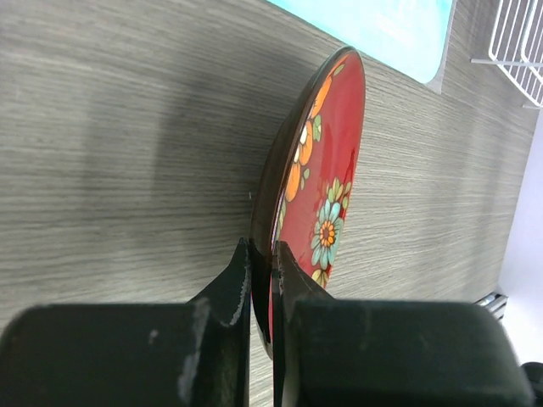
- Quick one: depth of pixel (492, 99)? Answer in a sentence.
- The camera sees pixel (492, 99) at a depth of 16.6 in.
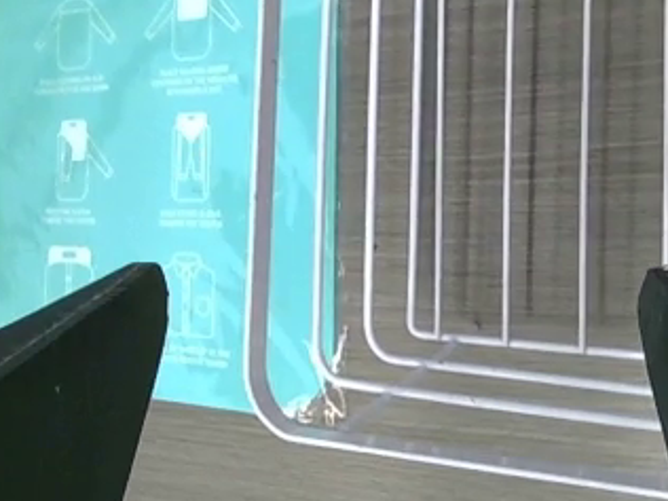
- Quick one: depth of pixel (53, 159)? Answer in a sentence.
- The camera sees pixel (53, 159) at a depth of 18.9 in.
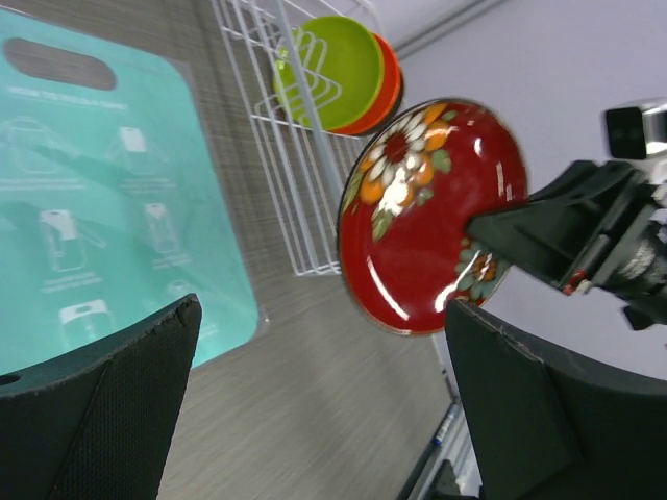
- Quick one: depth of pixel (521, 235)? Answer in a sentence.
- The camera sees pixel (521, 235) at a depth of 11.6 in.
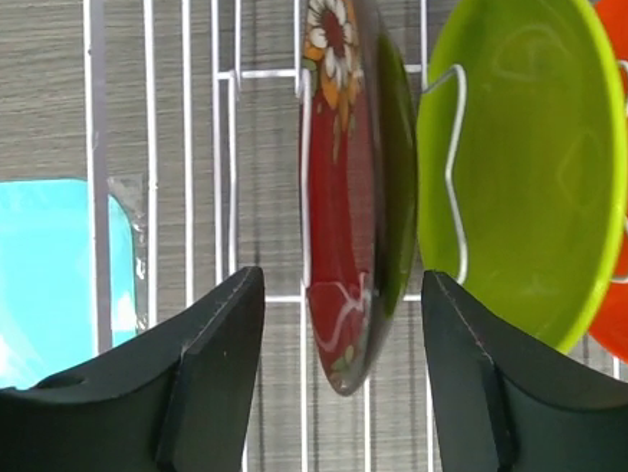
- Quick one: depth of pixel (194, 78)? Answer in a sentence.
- The camera sees pixel (194, 78) at a depth of 11.8 in.
